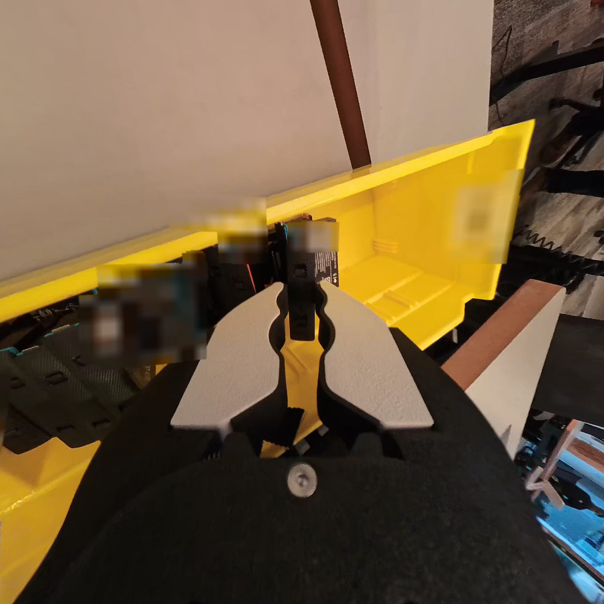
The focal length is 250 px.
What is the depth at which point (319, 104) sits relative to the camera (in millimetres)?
169

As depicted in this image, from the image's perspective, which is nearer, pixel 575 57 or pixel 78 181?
pixel 78 181

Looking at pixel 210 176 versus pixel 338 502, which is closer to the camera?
pixel 338 502

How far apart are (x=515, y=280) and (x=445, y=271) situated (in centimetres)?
208.8

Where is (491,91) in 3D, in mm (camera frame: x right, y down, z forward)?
(868, -966, 1161)

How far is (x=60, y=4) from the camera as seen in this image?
10.3cm

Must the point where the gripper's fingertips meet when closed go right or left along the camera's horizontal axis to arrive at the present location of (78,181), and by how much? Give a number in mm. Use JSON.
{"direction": "left", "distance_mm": 110}

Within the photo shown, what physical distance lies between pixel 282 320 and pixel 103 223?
0.114 metres

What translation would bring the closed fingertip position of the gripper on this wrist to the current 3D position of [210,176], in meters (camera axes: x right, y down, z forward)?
(-0.055, -0.067, 0.009)

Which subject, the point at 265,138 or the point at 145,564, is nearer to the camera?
the point at 145,564

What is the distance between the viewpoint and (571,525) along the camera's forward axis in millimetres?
3997

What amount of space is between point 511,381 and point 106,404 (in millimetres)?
418

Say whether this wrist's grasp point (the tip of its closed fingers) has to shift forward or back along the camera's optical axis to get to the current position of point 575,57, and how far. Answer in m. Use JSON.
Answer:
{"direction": "forward", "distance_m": 0.900}

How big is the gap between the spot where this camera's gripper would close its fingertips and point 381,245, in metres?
0.123

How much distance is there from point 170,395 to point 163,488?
26 millimetres

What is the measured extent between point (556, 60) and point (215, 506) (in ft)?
6.112

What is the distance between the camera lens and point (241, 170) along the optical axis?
0.160 meters

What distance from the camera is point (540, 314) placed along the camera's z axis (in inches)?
11.05

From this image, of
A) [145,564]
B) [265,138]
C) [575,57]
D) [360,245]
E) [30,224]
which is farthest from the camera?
[575,57]

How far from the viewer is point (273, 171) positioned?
0.559ft

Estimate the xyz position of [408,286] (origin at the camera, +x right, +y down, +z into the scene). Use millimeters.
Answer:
(84, -12, 201)

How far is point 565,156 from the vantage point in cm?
158.0

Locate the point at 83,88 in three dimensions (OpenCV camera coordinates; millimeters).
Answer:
(-99, -96, 114)

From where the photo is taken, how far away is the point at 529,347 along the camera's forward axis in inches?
12.20

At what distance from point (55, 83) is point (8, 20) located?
0.065 ft

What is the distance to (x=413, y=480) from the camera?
49 millimetres

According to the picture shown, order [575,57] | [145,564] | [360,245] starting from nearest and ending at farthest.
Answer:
[145,564], [360,245], [575,57]
